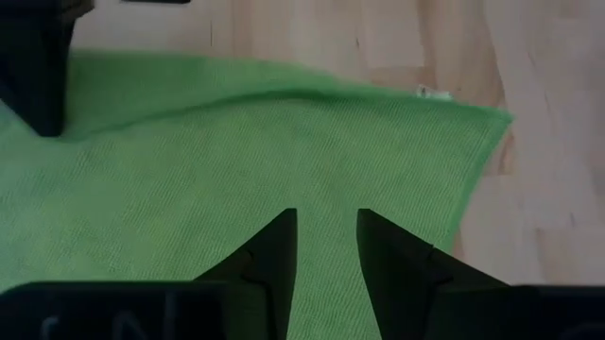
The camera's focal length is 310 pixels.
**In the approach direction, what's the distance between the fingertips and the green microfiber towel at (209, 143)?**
The green microfiber towel at (209, 143): 89 millimetres.

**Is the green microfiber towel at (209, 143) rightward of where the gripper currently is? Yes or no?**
No.

